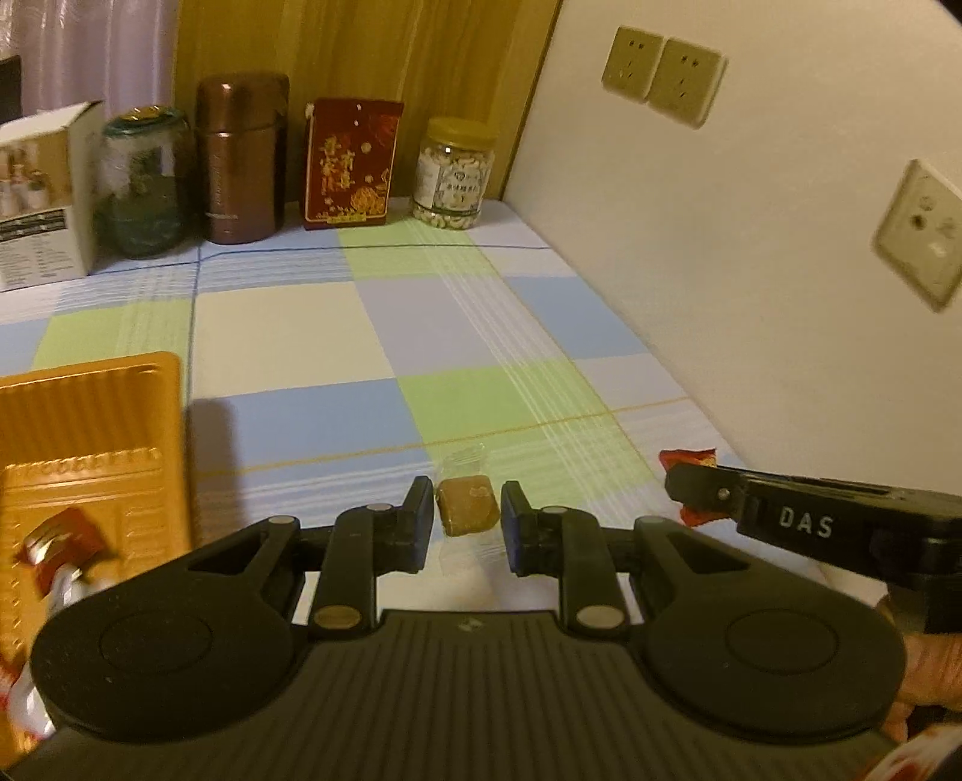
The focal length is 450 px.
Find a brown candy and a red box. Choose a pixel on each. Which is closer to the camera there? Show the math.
Brown candy: at (466, 500), depth ~ 14.3 cm
Red box: at (352, 136), depth ~ 44.6 cm
Compare the depths: 14.3 < 44.6
Closer: brown candy
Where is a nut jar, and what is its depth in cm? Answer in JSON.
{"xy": [456, 158], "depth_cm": 52.1}
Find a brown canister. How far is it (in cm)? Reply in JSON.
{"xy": [242, 109], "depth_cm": 36.6}
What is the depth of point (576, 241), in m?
0.58
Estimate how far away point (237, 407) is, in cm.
30.9
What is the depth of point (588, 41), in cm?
46.1
